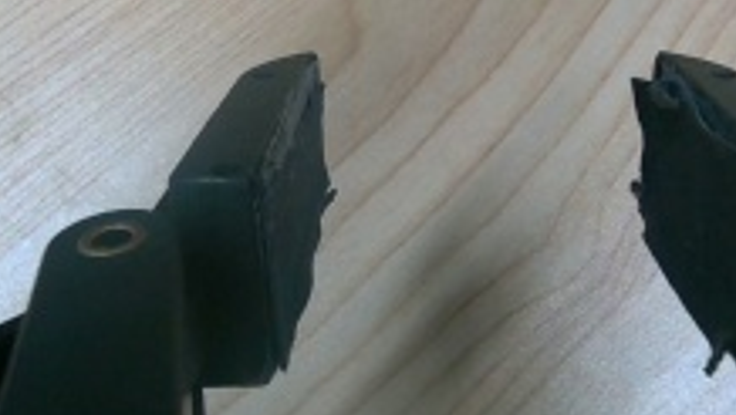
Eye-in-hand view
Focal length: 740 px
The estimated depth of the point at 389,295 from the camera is 13.7 centimetres.
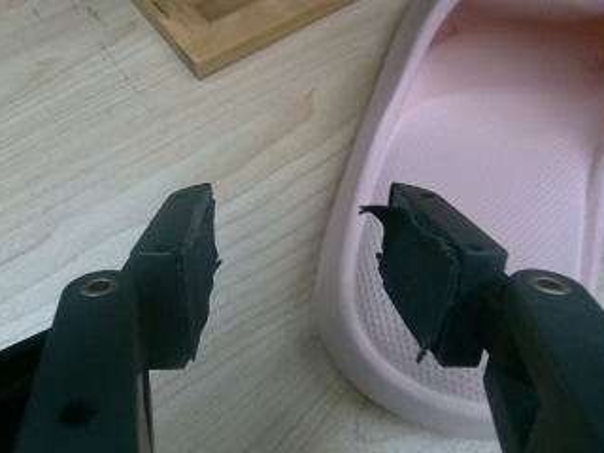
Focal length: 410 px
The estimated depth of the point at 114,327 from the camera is 6.2 centimetres.
